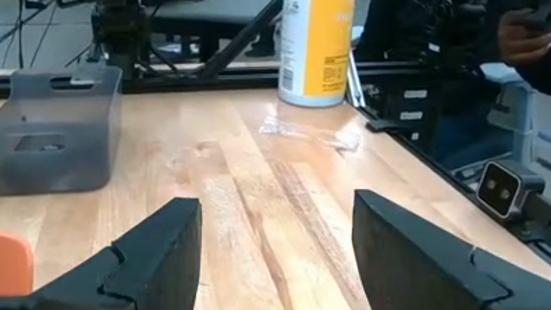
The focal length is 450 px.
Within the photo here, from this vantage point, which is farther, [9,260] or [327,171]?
[327,171]

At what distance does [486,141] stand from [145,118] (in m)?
0.79

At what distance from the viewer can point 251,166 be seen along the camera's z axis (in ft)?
1.73

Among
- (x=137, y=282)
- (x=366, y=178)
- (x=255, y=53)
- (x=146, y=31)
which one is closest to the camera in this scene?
(x=137, y=282)

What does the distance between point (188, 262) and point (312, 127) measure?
0.56 m

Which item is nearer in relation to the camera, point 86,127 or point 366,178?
point 86,127

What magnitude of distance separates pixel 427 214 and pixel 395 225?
39.6 centimetres

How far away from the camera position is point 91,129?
428 millimetres

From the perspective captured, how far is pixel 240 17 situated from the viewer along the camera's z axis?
3.580 feet

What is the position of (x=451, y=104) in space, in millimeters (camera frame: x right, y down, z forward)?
(349, -102, 931)

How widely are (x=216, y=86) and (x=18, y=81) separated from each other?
0.32m

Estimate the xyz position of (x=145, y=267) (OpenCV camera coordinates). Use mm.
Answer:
(-20, 17, 67)

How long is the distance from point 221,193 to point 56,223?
162 mm

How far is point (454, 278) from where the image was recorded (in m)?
0.07

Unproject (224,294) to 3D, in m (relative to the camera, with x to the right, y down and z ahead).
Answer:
(-0.039, 0.104, 0.342)

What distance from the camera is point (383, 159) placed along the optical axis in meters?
0.57

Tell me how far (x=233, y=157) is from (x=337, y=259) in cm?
20.6

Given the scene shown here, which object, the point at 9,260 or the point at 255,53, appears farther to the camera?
the point at 255,53

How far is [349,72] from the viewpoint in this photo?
29.32 inches

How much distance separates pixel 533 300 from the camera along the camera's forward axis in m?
0.06

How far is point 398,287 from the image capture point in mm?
85

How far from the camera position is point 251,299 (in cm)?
34.0

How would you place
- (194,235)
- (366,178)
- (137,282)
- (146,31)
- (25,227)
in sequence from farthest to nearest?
1. (146,31)
2. (366,178)
3. (25,227)
4. (194,235)
5. (137,282)
